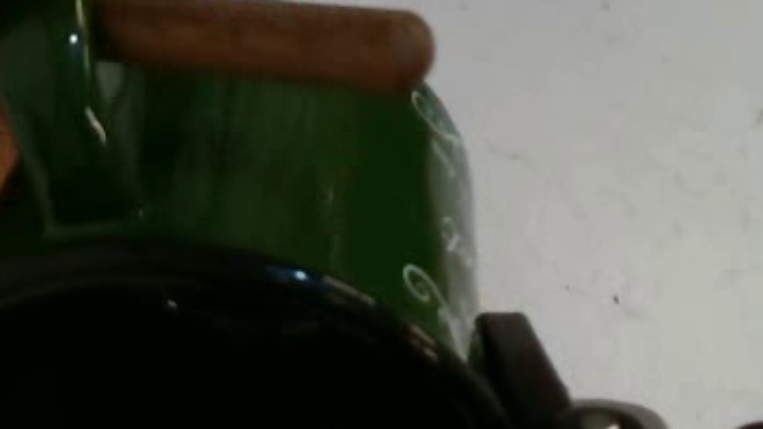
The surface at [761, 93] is 0 cm above the tabletop.
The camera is 28 cm above the tabletop.
